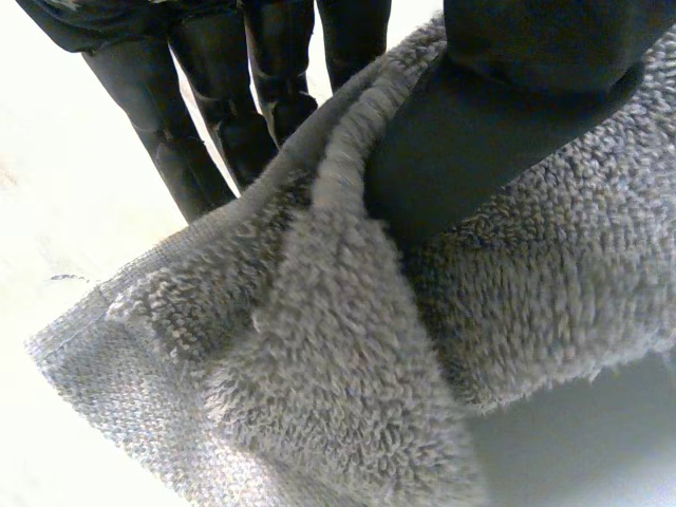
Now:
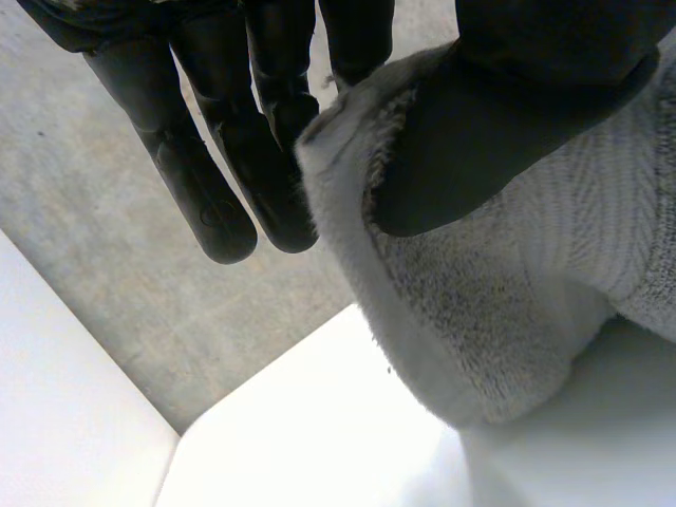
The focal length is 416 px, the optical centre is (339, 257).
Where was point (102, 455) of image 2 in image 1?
out of view
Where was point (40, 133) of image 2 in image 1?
out of view
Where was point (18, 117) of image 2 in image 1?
out of view
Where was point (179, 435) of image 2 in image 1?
out of view
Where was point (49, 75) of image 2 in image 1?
out of view
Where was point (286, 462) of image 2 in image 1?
out of view
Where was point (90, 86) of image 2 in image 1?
out of view
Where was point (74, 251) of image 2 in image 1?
out of view
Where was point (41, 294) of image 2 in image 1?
out of view
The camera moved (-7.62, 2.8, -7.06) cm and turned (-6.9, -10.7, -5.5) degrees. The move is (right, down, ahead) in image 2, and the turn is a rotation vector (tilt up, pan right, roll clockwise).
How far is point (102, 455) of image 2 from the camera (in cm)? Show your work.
Same point in image 1: out of view, so can't triangulate
Depth by eye ≈ 46.8 cm
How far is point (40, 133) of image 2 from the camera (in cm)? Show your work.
Same point in image 1: out of view, so can't triangulate
Depth by eye ≈ 57.8 cm
